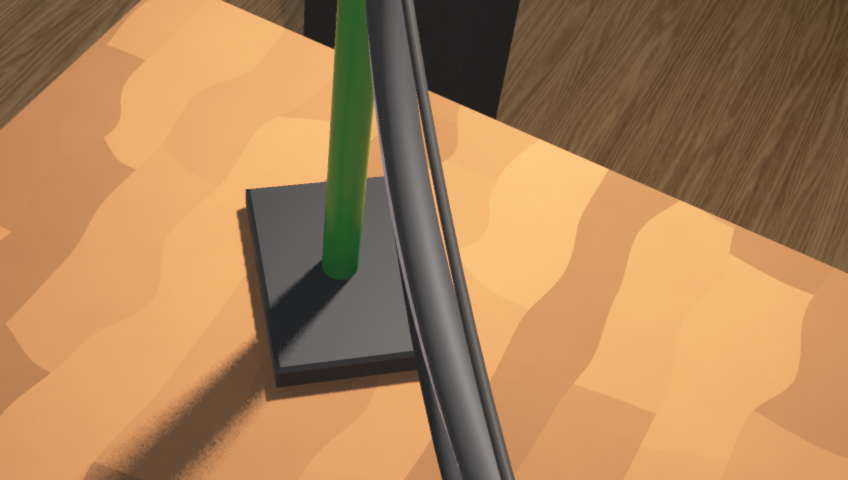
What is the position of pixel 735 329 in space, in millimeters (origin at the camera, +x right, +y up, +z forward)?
(148, -43, 593)

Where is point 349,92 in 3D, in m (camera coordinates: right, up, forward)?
(-0.029, 0.056, 0.477)

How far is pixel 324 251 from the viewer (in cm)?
56.0

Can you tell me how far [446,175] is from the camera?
636mm

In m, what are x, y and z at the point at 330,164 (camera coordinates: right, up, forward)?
(-0.039, 0.031, 0.515)

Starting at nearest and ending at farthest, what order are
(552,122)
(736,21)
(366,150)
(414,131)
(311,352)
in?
(414,131), (366,150), (311,352), (552,122), (736,21)

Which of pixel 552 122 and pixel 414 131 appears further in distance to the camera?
pixel 552 122

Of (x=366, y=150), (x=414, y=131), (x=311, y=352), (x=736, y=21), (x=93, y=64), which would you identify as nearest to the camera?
(x=414, y=131)

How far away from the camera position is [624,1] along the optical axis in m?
2.179

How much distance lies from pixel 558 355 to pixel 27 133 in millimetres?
287

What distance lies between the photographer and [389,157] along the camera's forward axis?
400mm

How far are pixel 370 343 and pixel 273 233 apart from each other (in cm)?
7.5

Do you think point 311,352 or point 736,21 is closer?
point 311,352

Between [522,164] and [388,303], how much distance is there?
127mm

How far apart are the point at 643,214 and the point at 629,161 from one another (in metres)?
1.323

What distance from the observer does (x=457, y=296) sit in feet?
1.134

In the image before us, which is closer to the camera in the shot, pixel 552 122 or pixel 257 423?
pixel 257 423

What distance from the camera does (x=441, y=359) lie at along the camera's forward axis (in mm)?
363

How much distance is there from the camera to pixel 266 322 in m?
0.559

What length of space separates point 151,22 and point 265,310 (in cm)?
21.4

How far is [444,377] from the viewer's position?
1.179 ft

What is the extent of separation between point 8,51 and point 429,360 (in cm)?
174.3

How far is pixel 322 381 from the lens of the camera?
1.800ft
